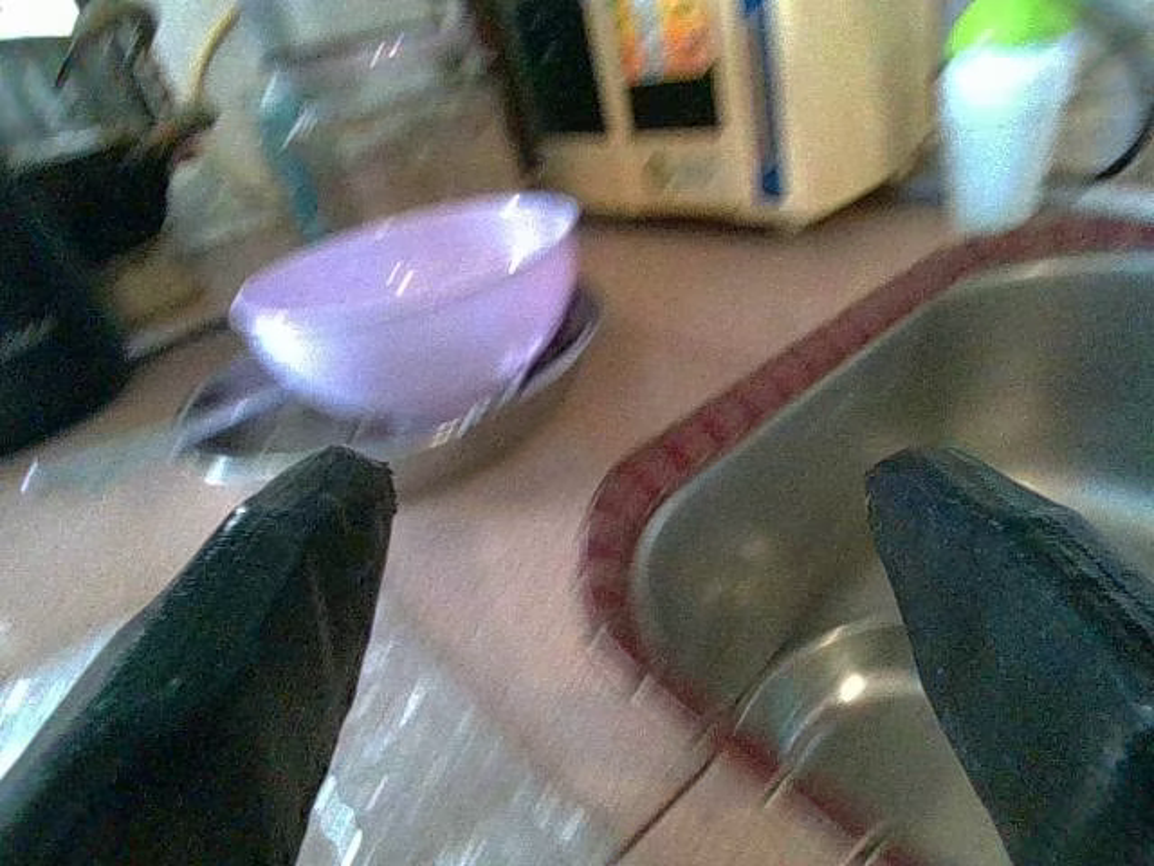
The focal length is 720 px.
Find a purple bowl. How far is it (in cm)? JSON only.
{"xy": [406, 320], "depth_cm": 24.8}
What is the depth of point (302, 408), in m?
0.320
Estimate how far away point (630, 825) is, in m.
0.146
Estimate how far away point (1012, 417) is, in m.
0.371
